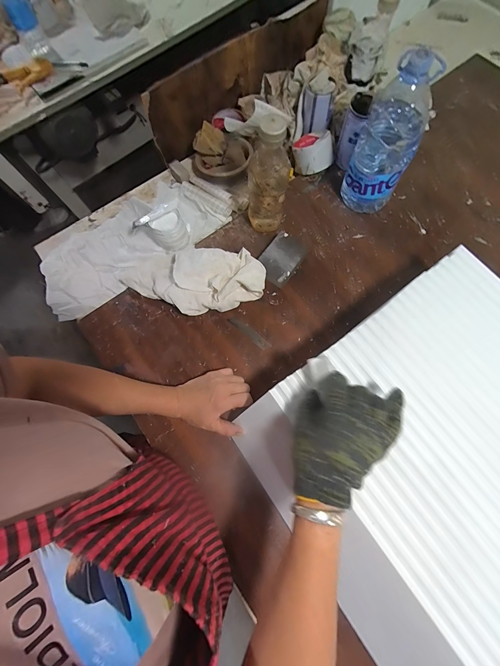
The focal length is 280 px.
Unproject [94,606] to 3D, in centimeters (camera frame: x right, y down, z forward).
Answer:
(-10.2, 17.9, 18.2)

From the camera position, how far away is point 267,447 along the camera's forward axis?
42.6 centimetres

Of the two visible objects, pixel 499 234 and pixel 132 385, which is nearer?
pixel 132 385

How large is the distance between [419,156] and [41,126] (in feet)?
5.088

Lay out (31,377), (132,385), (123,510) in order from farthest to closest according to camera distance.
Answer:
1. (132,385)
2. (31,377)
3. (123,510)

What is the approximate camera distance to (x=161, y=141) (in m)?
0.753

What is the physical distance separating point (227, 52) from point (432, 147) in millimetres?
531

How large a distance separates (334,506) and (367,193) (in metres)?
0.556

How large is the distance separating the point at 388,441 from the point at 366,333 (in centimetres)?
17.0

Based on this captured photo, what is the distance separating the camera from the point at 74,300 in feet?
2.034

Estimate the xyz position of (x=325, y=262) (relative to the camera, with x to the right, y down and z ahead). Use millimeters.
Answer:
(160, -148, 587)

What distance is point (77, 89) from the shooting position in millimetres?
1262

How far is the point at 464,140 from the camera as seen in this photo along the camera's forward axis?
0.677 m

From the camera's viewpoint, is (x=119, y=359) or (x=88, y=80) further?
(x=88, y=80)

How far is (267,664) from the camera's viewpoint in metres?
0.244

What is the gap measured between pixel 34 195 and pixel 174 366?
1.194m

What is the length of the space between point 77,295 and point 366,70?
2.700 feet

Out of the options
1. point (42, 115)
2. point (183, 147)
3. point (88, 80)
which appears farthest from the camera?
point (88, 80)

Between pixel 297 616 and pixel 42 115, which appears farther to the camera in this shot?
pixel 42 115

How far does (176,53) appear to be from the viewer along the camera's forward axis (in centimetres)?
114.3

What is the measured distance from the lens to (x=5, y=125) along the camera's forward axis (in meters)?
1.037

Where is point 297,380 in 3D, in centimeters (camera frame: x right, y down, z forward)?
(6.9, 6.9, 39.9)

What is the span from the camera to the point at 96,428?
294 millimetres
